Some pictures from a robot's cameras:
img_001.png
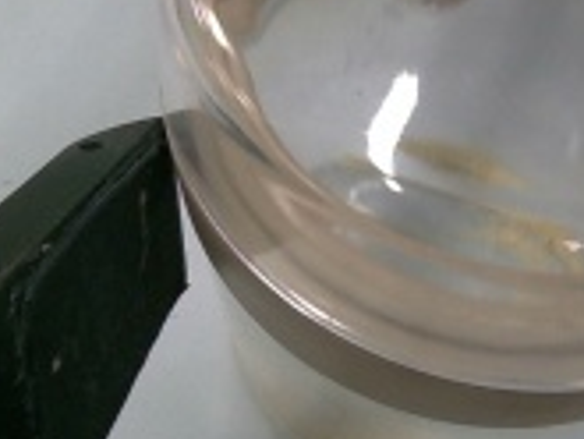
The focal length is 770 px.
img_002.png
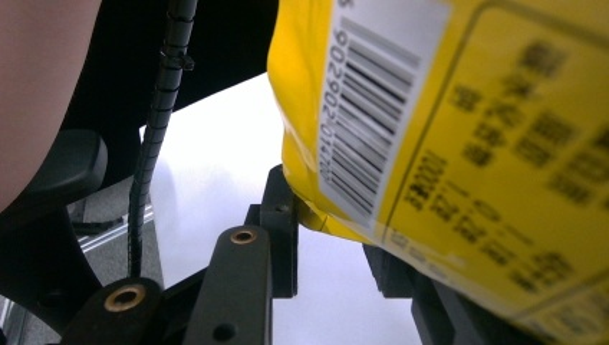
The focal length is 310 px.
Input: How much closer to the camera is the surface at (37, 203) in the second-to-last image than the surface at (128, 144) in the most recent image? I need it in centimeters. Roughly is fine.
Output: 103
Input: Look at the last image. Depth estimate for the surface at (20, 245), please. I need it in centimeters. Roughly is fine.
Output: 26
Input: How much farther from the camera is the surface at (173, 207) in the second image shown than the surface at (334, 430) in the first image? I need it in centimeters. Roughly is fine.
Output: 15
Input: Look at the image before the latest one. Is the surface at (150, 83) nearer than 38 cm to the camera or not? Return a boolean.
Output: true
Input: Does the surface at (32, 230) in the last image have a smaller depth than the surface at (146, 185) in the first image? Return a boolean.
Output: false
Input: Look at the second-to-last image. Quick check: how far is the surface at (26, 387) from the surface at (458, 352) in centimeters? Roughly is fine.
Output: 4
